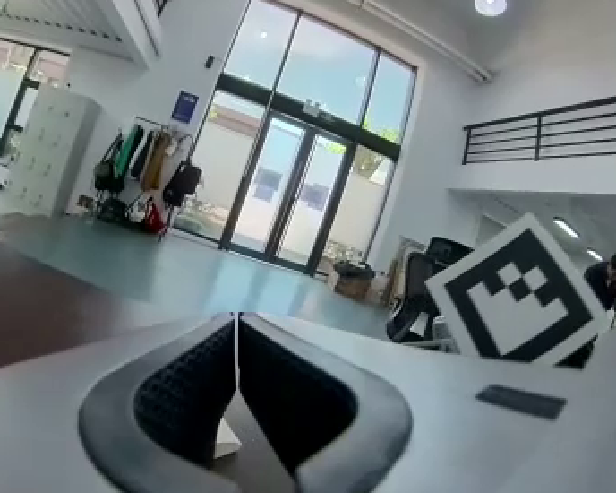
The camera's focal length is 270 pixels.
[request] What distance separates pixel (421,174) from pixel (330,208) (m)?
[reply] 1.875
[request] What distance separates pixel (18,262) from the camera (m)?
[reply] 0.325
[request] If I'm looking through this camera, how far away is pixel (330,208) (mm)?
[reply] 4860
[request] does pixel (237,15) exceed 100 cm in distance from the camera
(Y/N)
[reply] Y
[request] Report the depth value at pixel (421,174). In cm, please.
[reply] 500.1
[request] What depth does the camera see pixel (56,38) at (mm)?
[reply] 2188
